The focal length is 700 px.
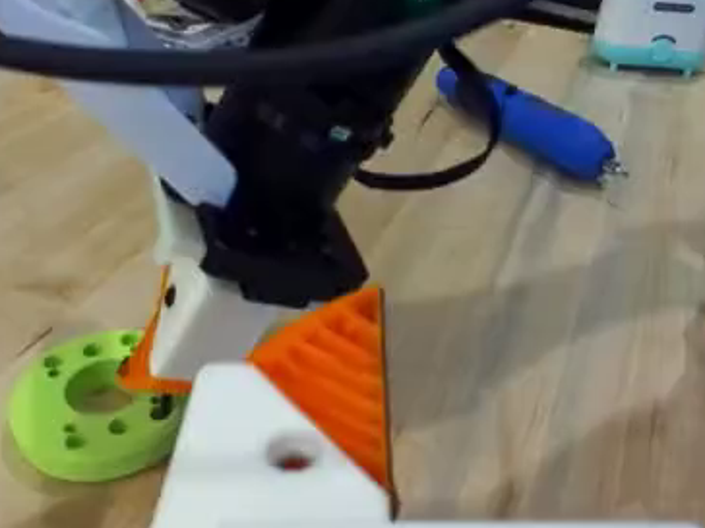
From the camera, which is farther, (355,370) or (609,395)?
(609,395)

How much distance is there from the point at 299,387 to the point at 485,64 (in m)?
0.70

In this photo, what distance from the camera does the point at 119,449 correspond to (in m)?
0.33

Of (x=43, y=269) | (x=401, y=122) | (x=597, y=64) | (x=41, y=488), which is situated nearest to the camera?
(x=41, y=488)

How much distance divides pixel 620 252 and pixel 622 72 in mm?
369

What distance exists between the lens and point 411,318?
1.420ft

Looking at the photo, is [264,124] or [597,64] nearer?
[264,124]

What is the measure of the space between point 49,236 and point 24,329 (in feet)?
0.31

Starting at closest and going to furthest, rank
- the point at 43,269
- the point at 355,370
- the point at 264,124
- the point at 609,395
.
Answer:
the point at 355,370, the point at 264,124, the point at 609,395, the point at 43,269

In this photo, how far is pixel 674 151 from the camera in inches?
24.96

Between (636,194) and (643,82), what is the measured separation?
0.850 feet

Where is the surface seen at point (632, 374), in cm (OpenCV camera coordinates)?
(16.3, 6.4, 40.0)

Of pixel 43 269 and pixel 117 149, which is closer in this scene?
pixel 43 269

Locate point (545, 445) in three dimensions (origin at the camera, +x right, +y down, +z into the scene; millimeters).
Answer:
(99, 94, 356)

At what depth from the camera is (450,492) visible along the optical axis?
33.2 cm

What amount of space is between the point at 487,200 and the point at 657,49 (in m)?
0.37

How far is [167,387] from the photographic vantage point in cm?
29.8

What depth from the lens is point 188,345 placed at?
0.28 m

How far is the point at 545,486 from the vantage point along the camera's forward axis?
33.6cm

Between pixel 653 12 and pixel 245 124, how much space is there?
0.66 metres

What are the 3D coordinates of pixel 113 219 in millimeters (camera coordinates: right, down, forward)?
(-167, -31, 505)

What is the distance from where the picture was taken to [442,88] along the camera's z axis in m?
0.68

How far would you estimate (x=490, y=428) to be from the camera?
0.36 metres
